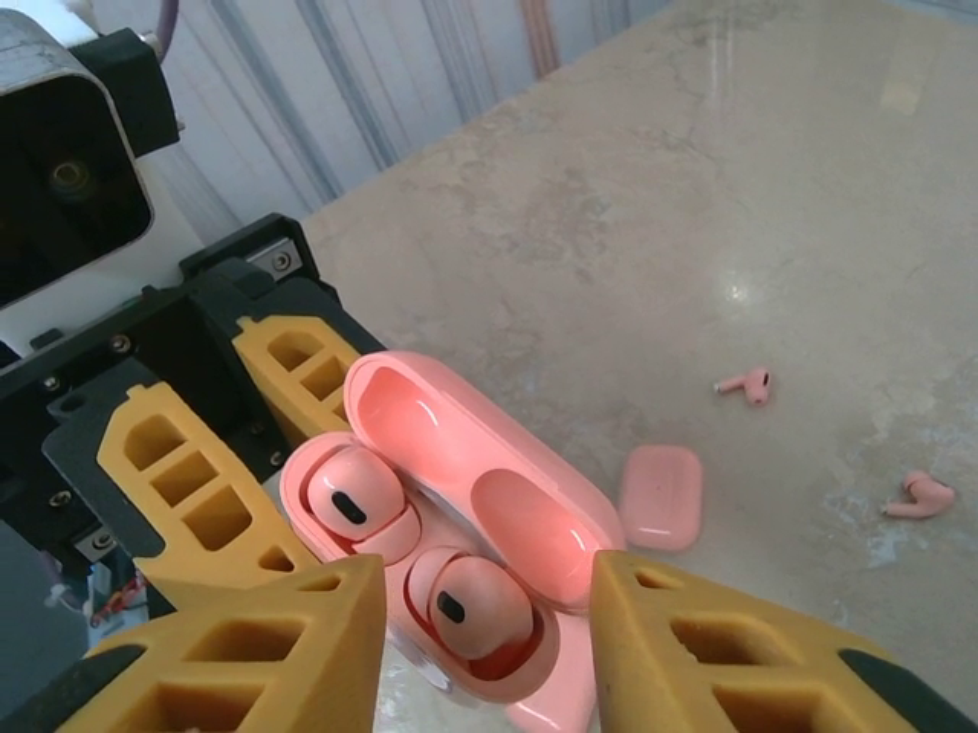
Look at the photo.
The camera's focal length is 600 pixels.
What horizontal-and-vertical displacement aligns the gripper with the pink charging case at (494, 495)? Jog 0.0 inches to the right and 0.2 inches up.
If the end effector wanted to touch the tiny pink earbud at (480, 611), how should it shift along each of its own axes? 0.1 inches to the left, 0.4 inches down and 0.1 inches forward from the fingertips.
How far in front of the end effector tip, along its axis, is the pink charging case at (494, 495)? The pink charging case at (494, 495) is 0.6 inches ahead.
